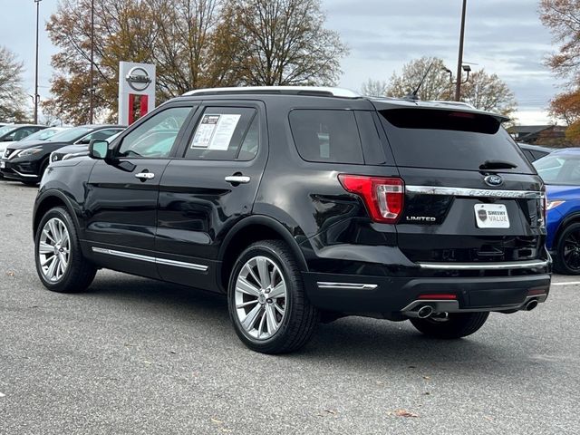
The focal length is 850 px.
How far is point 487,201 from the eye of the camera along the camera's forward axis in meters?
5.39

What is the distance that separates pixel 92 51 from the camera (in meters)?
55.3

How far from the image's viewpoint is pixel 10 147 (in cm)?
2131

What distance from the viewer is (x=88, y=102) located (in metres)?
58.9

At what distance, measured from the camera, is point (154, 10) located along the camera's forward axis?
54.0m

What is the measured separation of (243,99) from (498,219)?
2083mm

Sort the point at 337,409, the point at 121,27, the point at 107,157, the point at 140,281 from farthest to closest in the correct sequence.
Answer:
the point at 121,27 → the point at 140,281 → the point at 107,157 → the point at 337,409

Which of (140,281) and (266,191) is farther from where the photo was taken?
(140,281)

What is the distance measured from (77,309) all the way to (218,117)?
1973mm

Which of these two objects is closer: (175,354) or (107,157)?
(175,354)

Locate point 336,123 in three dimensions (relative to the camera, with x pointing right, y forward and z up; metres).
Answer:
(0.31, 5.58, 0.62)

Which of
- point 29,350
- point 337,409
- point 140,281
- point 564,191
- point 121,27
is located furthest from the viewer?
point 121,27

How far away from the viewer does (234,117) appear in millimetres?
6234

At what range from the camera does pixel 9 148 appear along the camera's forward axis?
69.6ft

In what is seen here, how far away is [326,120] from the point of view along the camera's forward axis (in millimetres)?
5652

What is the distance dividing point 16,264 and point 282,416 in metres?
5.47

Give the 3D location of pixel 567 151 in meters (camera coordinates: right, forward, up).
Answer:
(3.88, 11.80, 0.92)

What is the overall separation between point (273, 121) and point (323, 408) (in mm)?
2182

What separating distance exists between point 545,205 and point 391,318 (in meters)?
1.46

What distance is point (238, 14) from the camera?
2068 inches

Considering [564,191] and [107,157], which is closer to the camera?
[107,157]

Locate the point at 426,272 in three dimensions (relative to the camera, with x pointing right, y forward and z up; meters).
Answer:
(0.83, 5.12, -0.33)

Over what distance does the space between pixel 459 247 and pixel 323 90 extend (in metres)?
1.47
